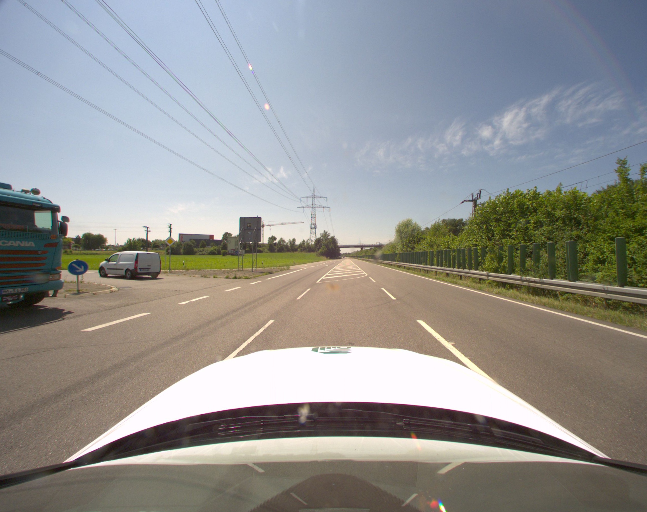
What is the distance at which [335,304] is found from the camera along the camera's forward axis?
770 cm

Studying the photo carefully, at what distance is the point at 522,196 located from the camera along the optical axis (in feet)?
42.7

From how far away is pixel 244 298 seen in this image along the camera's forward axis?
9177 mm

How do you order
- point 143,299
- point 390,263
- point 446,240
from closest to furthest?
point 143,299 < point 446,240 < point 390,263

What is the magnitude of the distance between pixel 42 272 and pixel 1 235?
1.25 meters

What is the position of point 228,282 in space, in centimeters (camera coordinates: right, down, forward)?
(-618, 170, 1507)

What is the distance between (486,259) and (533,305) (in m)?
5.36

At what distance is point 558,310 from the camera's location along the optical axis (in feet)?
21.2

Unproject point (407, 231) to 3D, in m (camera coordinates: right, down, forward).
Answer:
(12.06, -3.52, 36.72)

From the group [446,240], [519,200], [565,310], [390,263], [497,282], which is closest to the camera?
[565,310]

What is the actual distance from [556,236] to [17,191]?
62.9ft

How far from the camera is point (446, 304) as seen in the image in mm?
7555

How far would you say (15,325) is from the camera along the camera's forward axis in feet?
18.6

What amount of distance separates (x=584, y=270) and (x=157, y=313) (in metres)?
14.2

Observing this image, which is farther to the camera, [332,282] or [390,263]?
[390,263]

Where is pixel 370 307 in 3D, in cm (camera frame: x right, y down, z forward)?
(125, 155, 720)

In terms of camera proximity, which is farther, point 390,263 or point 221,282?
point 390,263

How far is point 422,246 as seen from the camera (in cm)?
2927

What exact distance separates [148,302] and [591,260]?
1559 cm

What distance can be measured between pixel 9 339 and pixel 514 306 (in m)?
11.8

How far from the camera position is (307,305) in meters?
7.59

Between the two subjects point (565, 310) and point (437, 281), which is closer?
point (565, 310)

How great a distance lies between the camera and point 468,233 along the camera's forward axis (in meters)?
18.2
